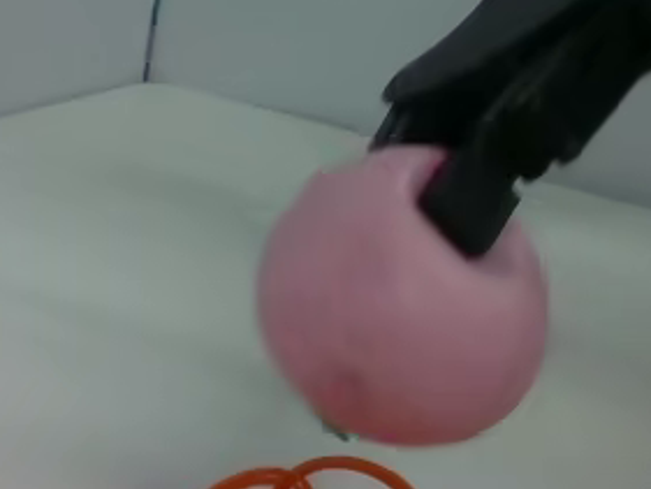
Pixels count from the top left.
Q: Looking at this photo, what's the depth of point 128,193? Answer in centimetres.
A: 64.8 centimetres
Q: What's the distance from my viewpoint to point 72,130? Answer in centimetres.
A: 73.0 centimetres
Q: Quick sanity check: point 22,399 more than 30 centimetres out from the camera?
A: Yes
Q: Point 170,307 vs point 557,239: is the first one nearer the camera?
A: Yes
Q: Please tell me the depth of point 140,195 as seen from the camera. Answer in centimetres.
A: 65.1 centimetres
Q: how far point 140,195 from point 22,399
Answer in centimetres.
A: 22.6 centimetres
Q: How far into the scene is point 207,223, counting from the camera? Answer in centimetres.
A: 62.9 centimetres
